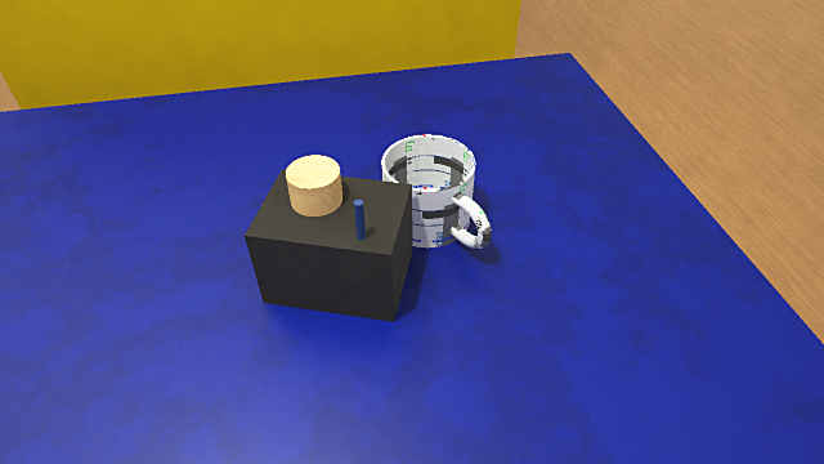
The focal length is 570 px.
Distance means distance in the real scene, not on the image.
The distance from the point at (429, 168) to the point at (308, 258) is 161 millimeters.
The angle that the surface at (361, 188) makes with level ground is 0°.
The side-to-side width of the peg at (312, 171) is 36 millimeters.
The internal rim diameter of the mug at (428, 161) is 69 millimeters.
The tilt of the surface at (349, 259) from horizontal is 90°.
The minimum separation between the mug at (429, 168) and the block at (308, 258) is 5 millimeters.
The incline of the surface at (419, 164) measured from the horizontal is 90°.
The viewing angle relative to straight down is 46°.
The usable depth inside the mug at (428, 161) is 55 millimeters.
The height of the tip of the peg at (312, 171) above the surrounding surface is 25 millimeters.
